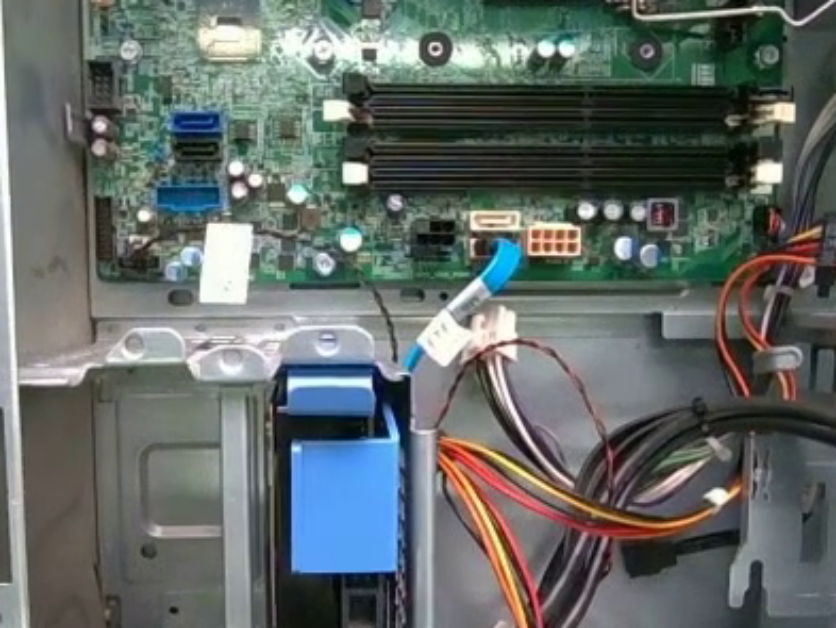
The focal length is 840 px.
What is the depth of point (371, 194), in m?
0.30
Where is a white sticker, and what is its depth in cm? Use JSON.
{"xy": [224, 279], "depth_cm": 23.7}
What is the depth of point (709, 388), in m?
0.32
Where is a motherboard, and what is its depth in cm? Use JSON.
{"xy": [381, 62], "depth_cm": 29.4}
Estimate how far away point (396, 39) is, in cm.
29.3
